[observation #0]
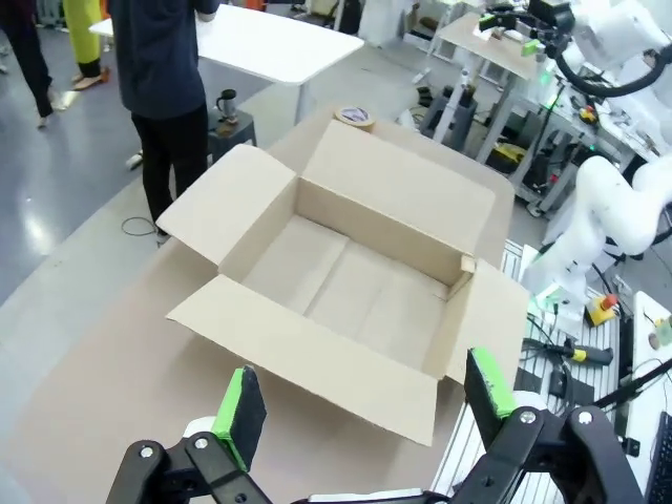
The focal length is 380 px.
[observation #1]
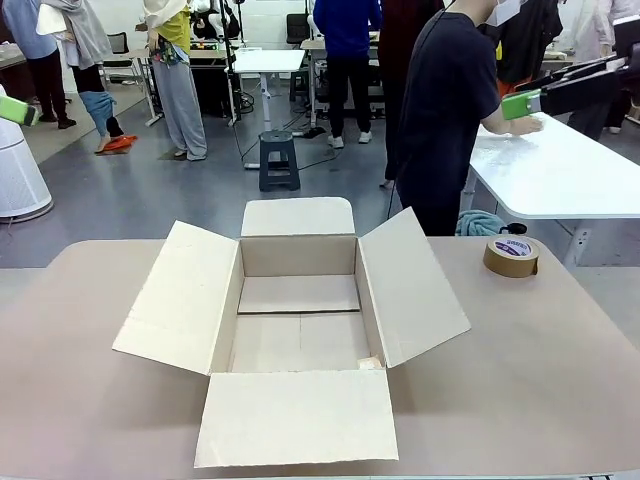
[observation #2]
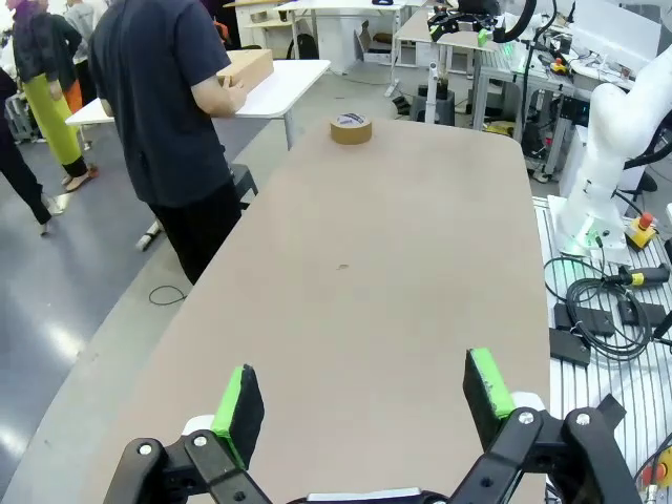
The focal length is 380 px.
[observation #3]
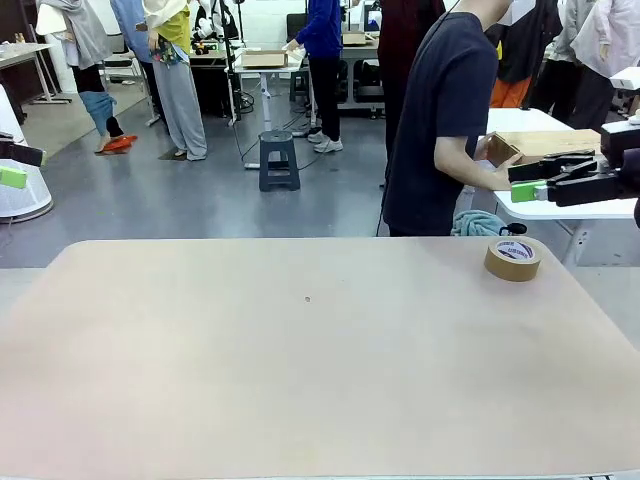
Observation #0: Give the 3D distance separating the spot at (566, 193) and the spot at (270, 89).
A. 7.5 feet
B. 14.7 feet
A. 7.5 feet
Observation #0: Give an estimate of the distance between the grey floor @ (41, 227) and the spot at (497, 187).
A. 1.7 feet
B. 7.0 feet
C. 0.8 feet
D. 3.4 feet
B. 7.0 feet
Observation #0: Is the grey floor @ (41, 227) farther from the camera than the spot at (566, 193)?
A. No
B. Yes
A. No
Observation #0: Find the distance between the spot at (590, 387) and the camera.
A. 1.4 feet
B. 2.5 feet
B. 2.5 feet
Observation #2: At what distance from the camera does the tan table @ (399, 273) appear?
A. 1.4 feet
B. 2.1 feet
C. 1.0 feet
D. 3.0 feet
B. 2.1 feet
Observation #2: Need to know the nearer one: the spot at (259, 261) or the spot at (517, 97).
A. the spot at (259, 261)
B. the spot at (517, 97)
A. the spot at (259, 261)
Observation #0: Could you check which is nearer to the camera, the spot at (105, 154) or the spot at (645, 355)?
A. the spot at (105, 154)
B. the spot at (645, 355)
B. the spot at (645, 355)
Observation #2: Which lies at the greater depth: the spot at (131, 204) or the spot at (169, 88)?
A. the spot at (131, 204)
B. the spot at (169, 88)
A. the spot at (131, 204)
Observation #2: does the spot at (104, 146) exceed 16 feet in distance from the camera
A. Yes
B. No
B. No
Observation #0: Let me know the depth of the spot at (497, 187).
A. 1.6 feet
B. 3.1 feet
B. 3.1 feet
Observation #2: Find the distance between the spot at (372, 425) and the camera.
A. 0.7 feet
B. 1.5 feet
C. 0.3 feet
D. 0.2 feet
B. 1.5 feet
